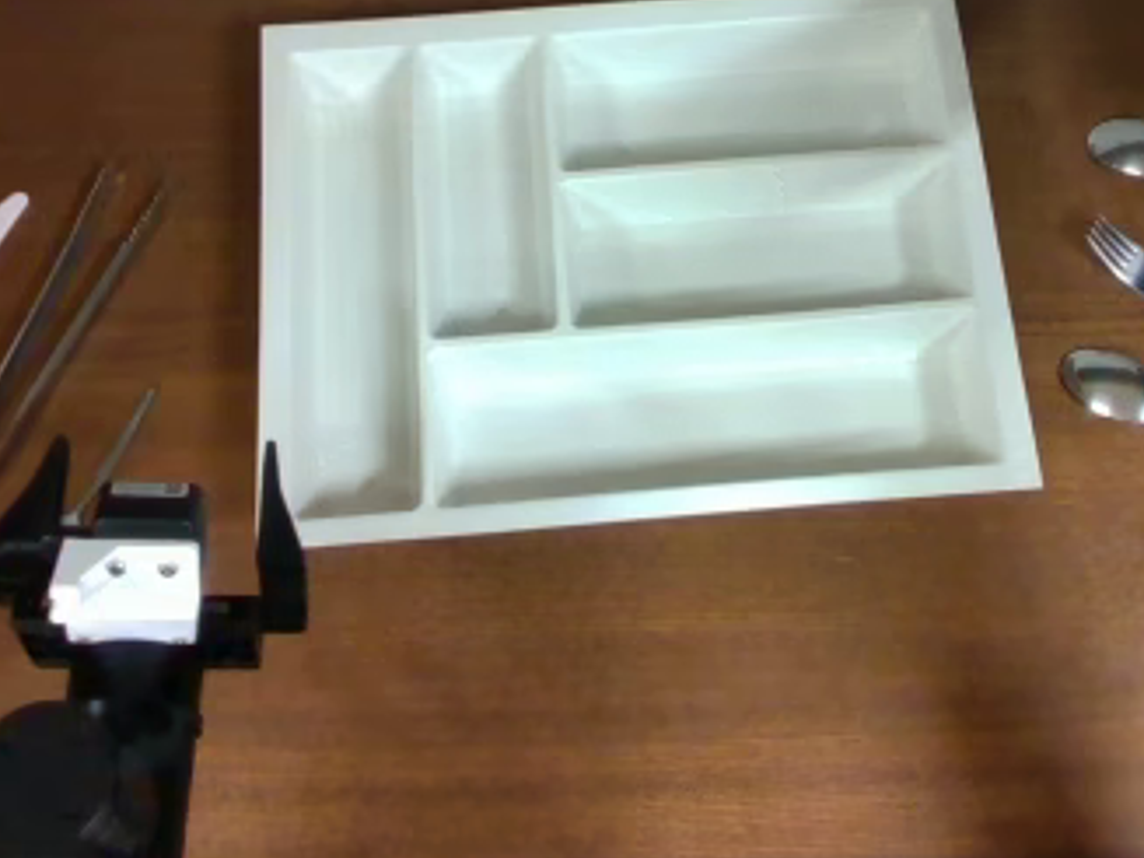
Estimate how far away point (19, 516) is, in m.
0.714
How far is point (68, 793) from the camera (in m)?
0.585
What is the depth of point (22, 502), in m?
0.721
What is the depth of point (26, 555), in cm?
70.8
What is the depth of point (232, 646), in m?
0.722
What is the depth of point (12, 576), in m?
0.693
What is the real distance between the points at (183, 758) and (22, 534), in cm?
12.3
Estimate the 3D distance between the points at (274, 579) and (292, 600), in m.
0.014
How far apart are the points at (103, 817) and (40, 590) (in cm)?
13.4
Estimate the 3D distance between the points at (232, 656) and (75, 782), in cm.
14.9
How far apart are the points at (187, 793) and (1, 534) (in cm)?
14.1
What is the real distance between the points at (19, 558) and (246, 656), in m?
0.111
